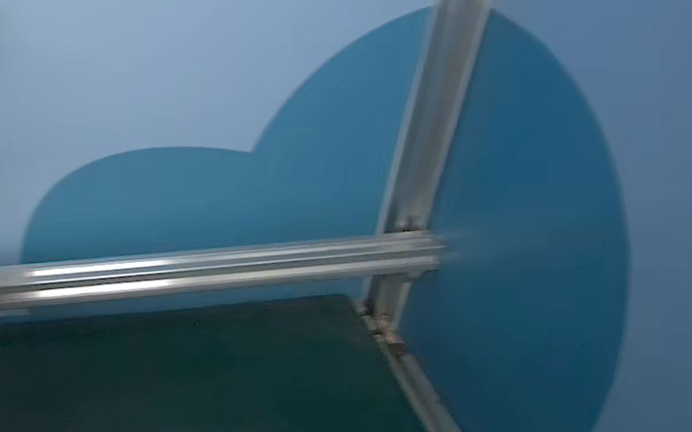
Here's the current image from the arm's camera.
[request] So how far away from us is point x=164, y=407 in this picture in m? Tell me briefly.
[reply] The z-distance from the camera to point x=164, y=407 is 0.560 meters.
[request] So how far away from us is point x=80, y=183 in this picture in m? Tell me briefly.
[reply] The z-distance from the camera to point x=80, y=183 is 0.543 meters.
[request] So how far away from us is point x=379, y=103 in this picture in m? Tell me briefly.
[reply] The z-distance from the camera to point x=379, y=103 is 0.634 meters.
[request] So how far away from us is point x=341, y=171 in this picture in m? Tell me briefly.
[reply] The z-distance from the camera to point x=341, y=171 is 0.658 meters.
